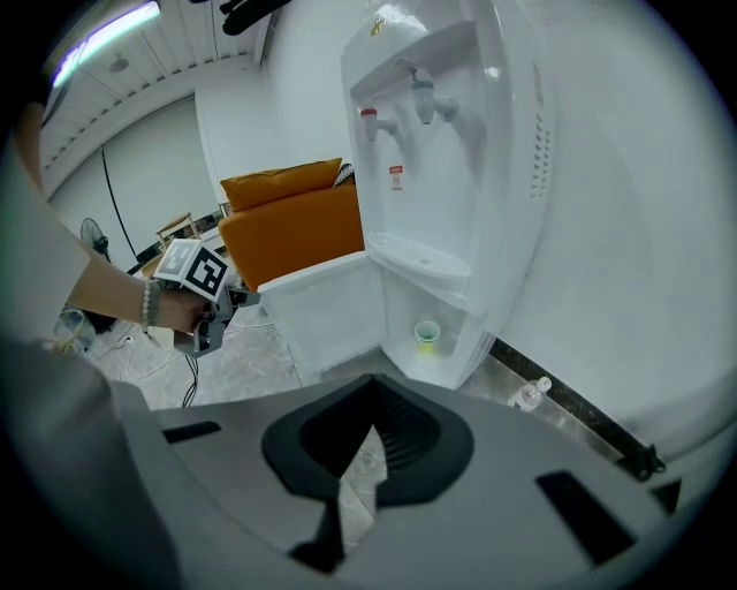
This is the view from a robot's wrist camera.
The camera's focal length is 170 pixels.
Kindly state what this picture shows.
The picture shows a white water dispenser with its lower door open, next to a person's hand holding a gripper-like device with a printed marker.
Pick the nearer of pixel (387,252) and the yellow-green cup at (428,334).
Pixel (387,252), it seems.
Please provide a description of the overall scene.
The photo shows an indoor room with pale walls, viewed through a wide-angle lens, with a white water dispenser standing open beside a wall. An orange upholstered piece of furniture is behind it, and a small cup rests inside the lower compartment. On the left, a person's hand holds a device bearing a black-and-white square marker.
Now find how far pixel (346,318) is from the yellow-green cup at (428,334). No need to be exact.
About 0.25 meters apart.
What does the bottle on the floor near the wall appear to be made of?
Clear plastic
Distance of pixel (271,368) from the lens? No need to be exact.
Pixel (271,368) sits about 0.61 meters away.
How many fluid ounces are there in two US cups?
16 fluid ounces
